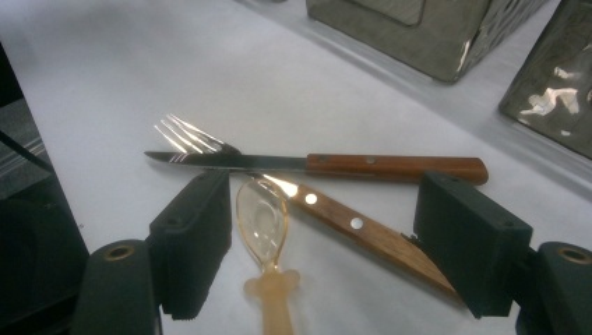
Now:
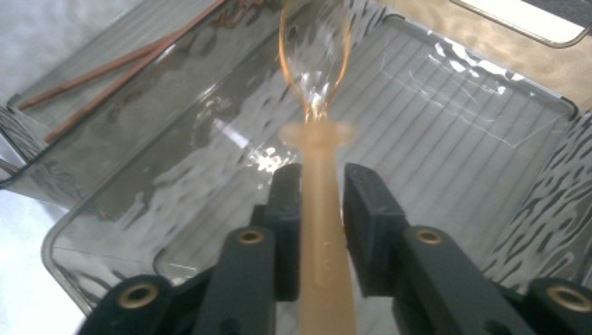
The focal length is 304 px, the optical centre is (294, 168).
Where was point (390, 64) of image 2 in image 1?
out of view
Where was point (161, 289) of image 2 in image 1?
on the gripper
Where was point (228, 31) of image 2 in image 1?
out of view
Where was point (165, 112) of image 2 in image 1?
out of view
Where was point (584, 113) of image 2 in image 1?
out of view
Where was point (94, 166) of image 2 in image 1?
out of view
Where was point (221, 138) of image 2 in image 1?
out of view
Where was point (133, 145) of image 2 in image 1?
out of view
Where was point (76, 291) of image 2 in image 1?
out of view
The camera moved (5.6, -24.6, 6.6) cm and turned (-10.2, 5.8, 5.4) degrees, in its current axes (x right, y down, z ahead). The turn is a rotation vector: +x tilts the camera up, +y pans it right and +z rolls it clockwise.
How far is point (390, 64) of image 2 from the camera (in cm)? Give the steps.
Same point in image 1: out of view, so can't triangulate
Depth ≈ 22.3 cm
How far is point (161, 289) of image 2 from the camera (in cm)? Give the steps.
Same point in image 1: it moves with the camera, so can't triangulate
Depth ≈ 5.9 cm
